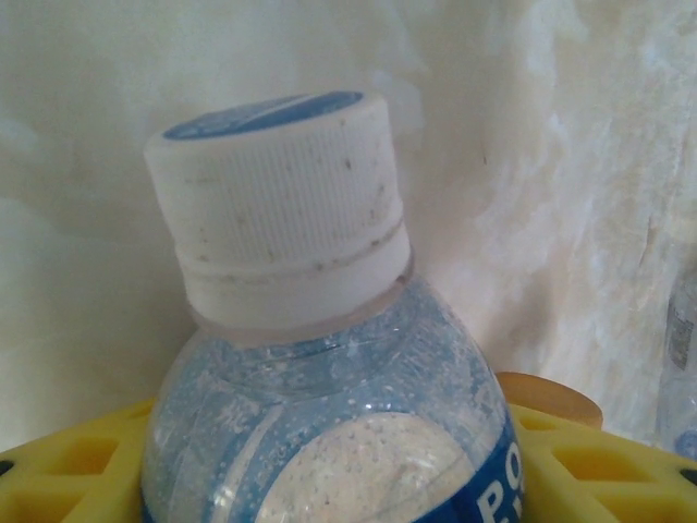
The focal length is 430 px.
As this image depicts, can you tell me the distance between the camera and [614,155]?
184 millimetres

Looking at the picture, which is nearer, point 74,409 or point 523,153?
point 74,409

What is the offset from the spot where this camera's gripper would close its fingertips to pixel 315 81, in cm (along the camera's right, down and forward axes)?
(-0.7, -7.6, 0.4)

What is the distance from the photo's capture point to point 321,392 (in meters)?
0.063

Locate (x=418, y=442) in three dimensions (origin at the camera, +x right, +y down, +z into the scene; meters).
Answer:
(0.011, 0.025, 0.060)

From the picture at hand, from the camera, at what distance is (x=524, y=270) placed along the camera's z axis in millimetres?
169

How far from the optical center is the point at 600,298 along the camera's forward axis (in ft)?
0.706

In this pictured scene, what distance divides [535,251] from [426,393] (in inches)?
4.91

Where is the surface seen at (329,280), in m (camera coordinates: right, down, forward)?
(-0.002, 0.002, 0.061)

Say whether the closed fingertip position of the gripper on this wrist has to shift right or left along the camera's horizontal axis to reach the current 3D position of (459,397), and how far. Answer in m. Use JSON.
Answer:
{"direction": "right", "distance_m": 0.018}

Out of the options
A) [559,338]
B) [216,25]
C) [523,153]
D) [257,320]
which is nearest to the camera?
[257,320]

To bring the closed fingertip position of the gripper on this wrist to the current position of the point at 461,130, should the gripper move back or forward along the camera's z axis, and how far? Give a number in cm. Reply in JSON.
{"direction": "forward", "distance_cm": 3.4}

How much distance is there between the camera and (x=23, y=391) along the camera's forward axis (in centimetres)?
8.2

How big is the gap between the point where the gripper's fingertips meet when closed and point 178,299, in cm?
4.5

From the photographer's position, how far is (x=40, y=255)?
7.7 centimetres

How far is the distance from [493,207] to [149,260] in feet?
0.364

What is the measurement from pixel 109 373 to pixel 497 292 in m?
0.131

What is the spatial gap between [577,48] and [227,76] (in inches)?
5.07

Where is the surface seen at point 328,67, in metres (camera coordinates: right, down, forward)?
(-0.003, -0.046, 0.099)

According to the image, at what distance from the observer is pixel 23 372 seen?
8.1 cm

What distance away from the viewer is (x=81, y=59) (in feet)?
0.238

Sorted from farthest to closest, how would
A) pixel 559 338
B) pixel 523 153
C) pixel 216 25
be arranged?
1. pixel 559 338
2. pixel 523 153
3. pixel 216 25

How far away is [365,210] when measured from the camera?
2.40 inches

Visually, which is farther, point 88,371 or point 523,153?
point 523,153

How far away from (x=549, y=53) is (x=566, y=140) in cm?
3.4

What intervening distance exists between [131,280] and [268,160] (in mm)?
51
